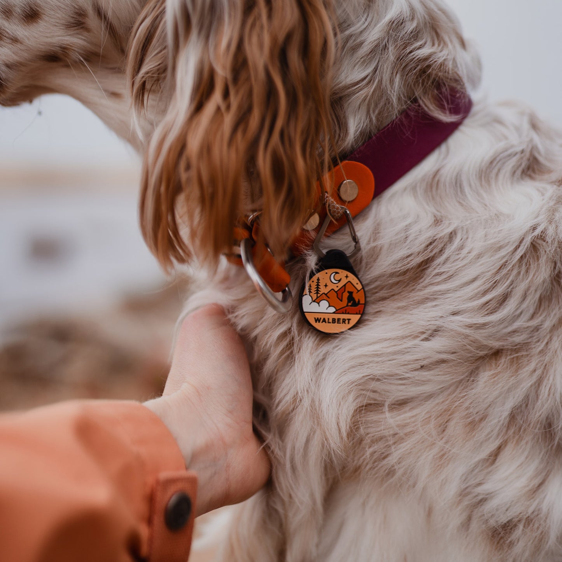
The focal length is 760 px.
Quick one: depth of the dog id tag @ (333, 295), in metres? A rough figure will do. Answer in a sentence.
Measured from the camera, the dog id tag @ (333, 295) is 0.37 m away.
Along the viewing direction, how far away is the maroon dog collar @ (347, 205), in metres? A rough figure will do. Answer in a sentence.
The distance from the camera to the maroon dog collar @ (347, 205) is 0.38 m.
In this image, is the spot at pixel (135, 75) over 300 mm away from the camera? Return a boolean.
true
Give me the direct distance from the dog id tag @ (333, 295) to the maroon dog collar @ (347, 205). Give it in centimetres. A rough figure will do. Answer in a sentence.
A straight line from the dog id tag @ (333, 295) to the maroon dog collar @ (347, 205) would be 5 cm long.
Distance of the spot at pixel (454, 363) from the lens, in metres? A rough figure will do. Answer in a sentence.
The spot at pixel (454, 363) is at a depth of 0.37 m.
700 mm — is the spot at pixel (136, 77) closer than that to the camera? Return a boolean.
true
